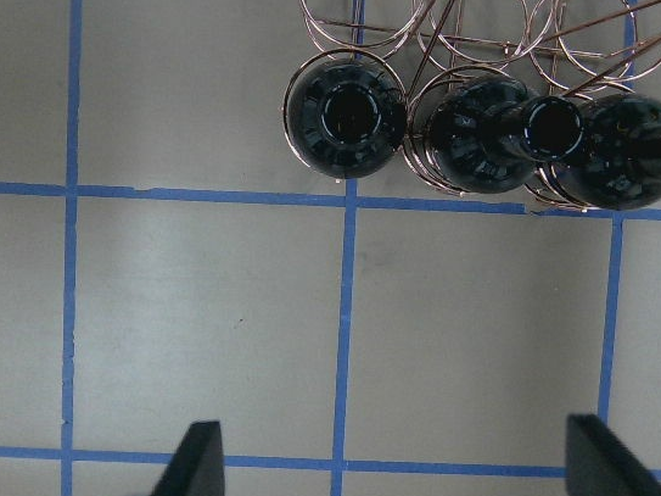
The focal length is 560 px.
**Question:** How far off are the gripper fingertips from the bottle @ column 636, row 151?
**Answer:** 22.4 cm

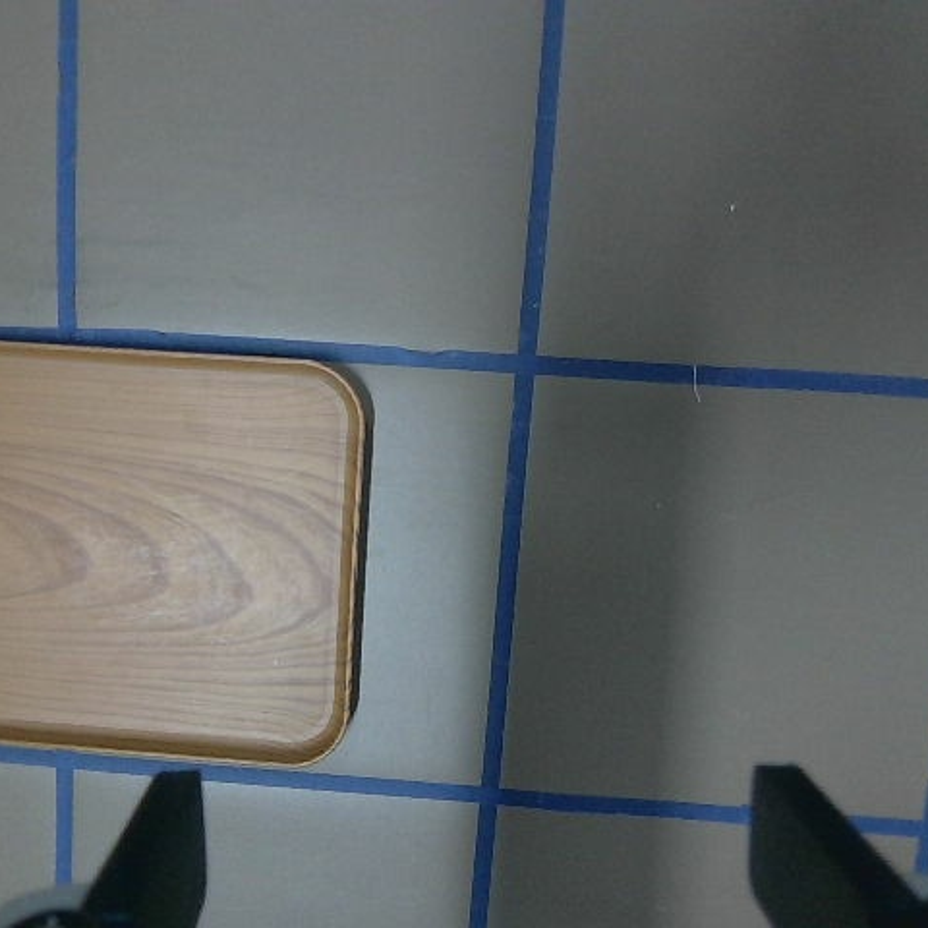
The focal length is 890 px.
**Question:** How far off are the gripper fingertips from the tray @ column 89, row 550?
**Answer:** 38.0 cm

